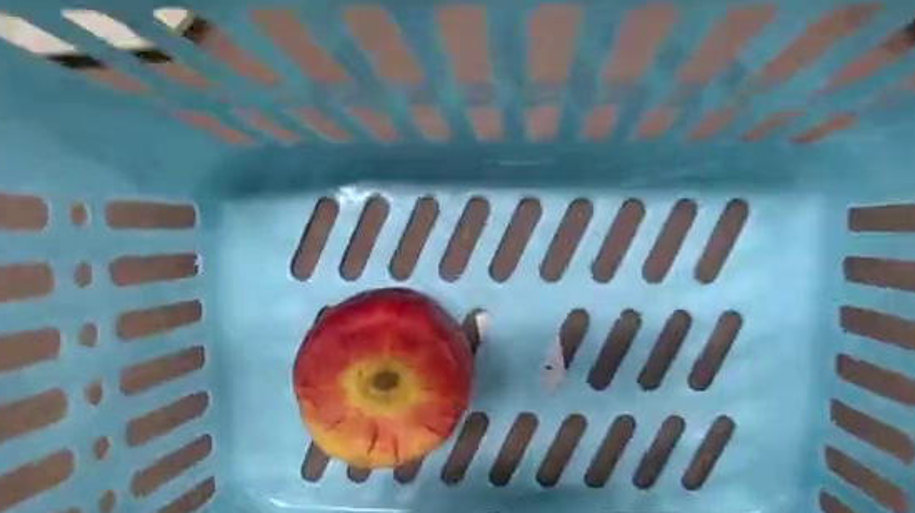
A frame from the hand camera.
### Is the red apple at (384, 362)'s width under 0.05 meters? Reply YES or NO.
NO.

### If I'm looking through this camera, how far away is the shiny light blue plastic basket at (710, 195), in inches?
10.6 inches.

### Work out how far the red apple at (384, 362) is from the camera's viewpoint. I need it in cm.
22.8 centimeters.

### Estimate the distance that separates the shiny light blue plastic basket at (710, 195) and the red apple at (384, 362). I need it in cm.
15.3 centimeters.

